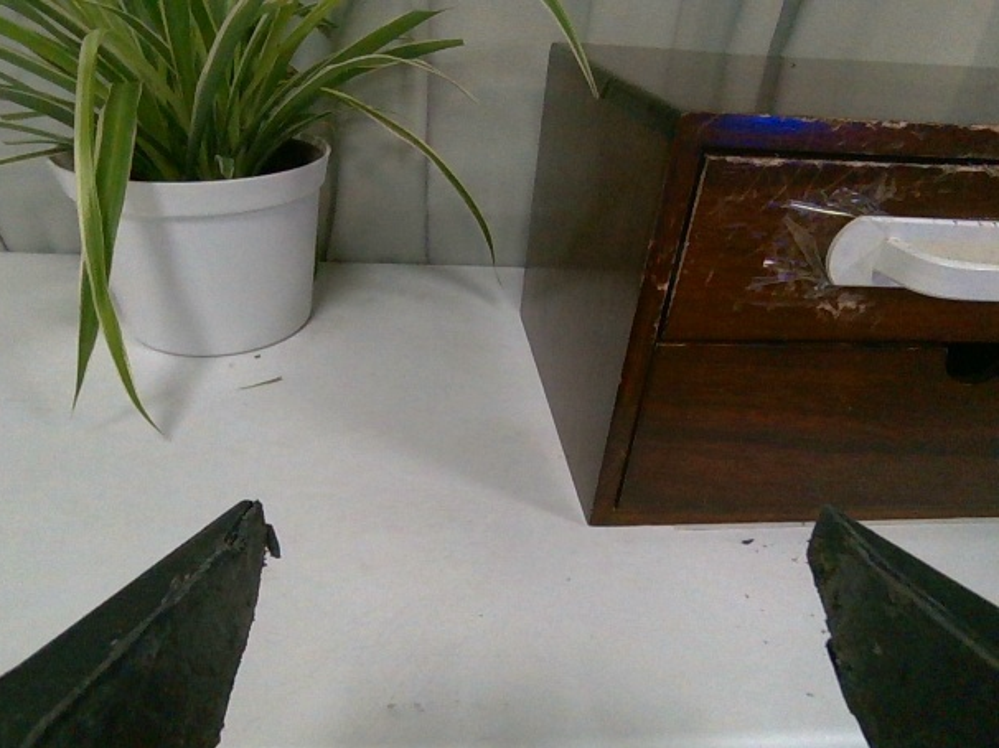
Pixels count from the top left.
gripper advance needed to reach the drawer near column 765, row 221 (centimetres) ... 17
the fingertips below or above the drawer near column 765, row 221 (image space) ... below
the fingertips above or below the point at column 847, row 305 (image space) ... below
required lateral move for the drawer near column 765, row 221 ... right
